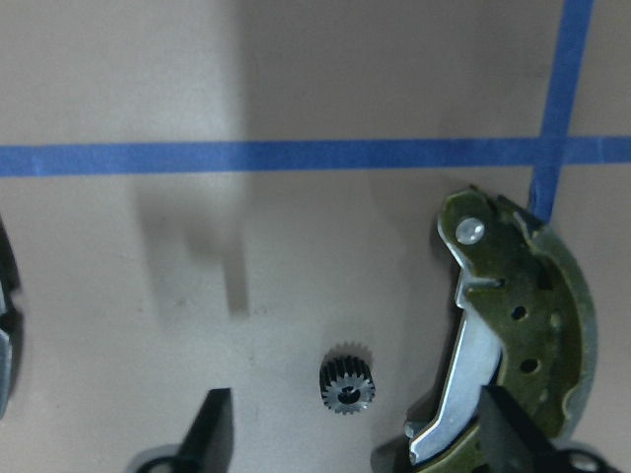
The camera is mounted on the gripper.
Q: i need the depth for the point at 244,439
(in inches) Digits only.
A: 7.9
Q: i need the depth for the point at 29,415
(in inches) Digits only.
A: 7.2
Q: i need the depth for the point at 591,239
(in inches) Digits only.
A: 7.0
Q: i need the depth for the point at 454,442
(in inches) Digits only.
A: 7.6
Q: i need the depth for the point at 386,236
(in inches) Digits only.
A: 6.6
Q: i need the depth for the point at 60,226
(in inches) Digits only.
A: 6.0
